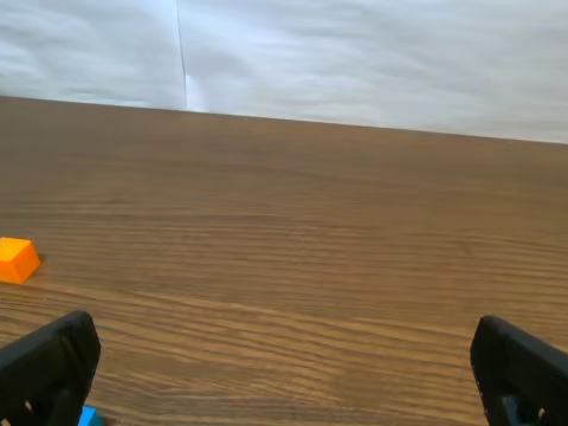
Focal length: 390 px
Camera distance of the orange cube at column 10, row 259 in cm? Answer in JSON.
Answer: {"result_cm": 30.6}
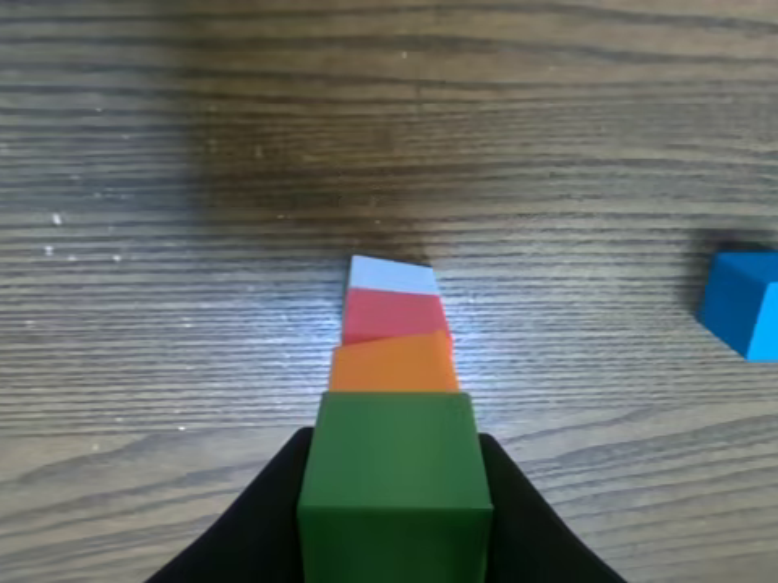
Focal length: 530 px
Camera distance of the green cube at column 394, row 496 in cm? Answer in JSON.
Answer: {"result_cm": 7.2}
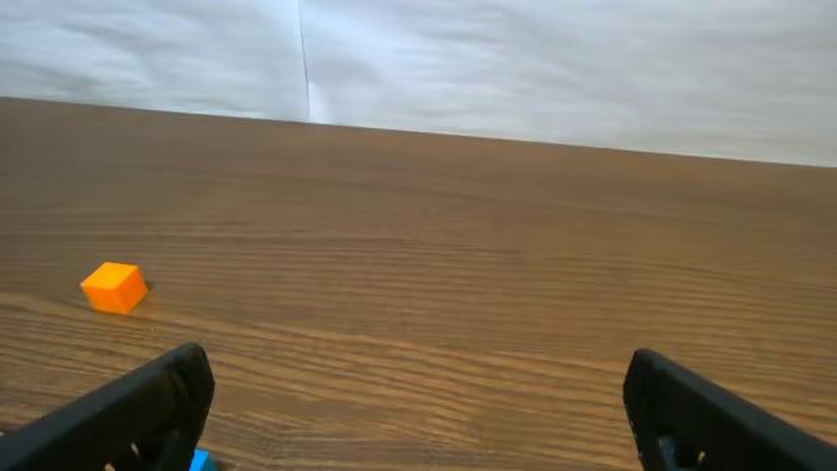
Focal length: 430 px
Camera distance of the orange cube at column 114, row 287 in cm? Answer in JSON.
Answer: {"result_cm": 30.6}
